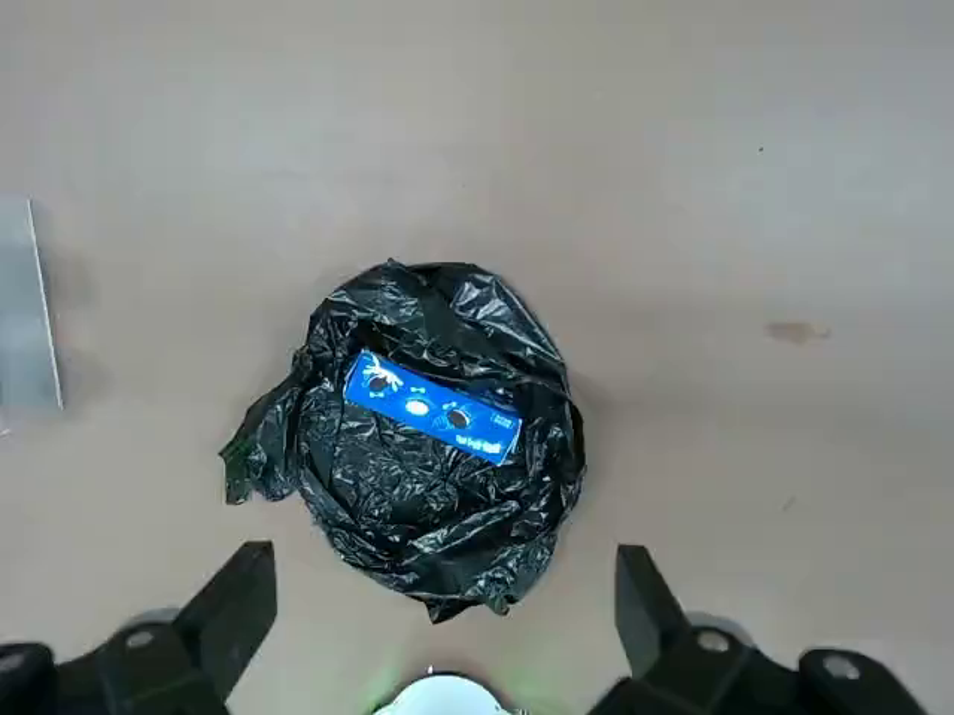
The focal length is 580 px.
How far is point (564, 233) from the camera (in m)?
0.598
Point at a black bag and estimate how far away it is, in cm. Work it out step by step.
Position in the image: (444, 528)
Edges: (352, 564), (510, 290)
Apparent span = √((510 - 352)² + (564 - 290)²) = 316 px
True span ≈ 35.5 cm
Depth = focal length · true span / apparent span = 580 · 35.5 / 316 = 65.2 cm
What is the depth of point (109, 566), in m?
0.698
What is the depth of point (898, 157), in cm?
57.6
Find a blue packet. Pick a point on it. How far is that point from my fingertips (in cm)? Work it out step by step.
Where the fingertips would meet: pixel (449, 553), depth ≈ 15.6 cm
Blue packet: pixel (485, 431), depth ≈ 58.5 cm
Ahead = object depth - fingertip depth = 58.5 - 15.6 = 42.9 cm
Right of the fingertips ≈ 1.4 cm
Down from the fingertips ≈ 1.5 cm
Distance = √(ahead² + right² + down²) = √(42.9² + 1.4² + 1.5²) = 42.9 cm
